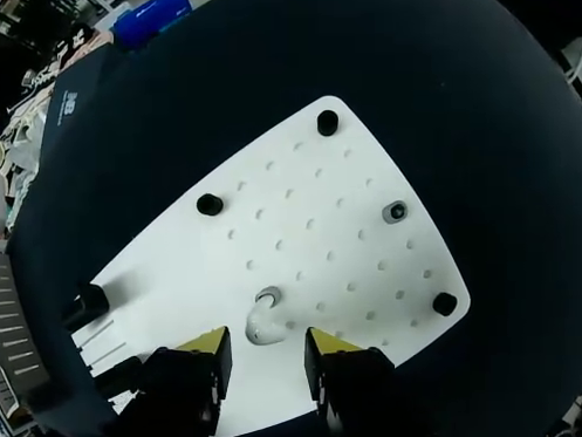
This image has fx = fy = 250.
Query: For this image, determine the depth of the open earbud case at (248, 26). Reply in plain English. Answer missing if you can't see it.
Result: missing
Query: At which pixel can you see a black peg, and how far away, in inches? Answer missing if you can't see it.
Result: (324, 121), 4.9 in
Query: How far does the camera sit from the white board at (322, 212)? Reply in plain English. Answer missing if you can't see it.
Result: Roughly 5.2 in.
